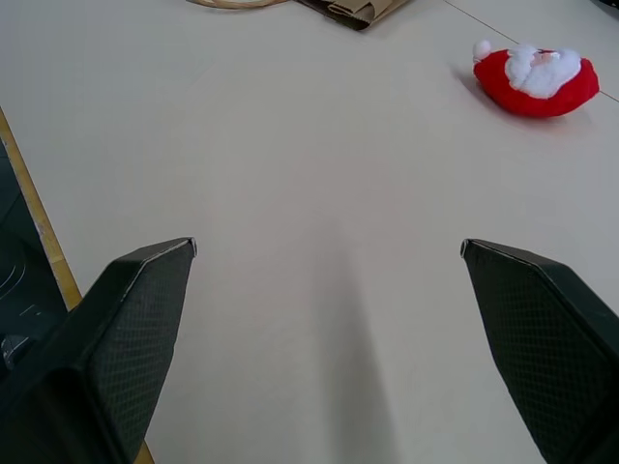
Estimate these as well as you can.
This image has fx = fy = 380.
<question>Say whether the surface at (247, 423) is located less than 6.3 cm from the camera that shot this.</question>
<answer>nope</answer>
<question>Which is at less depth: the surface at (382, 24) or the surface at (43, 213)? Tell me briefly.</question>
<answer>That would be the surface at (43, 213).</answer>
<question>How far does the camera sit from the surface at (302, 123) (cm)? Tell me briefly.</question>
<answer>Roughly 22 cm from the viewpoint.</answer>
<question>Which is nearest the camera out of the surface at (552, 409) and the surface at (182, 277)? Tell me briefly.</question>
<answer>Closer: the surface at (552, 409)</answer>
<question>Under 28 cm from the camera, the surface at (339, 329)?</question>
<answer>yep</answer>
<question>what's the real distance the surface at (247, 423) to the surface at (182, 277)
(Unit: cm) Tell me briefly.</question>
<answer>Best guess: 6 cm.</answer>
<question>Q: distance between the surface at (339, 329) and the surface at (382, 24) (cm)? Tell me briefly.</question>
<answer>My estimate is 26 cm.</answer>
